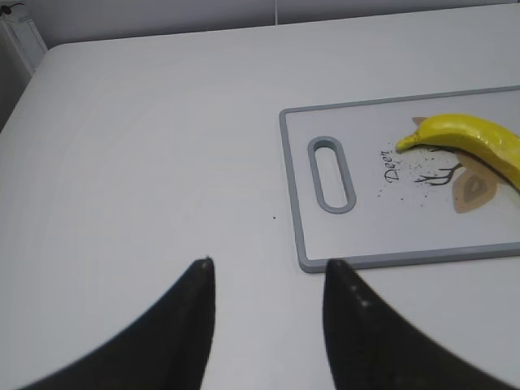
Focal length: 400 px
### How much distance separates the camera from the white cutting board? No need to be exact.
Maybe 40 cm.

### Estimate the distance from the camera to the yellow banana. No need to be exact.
It's about 41 cm away.

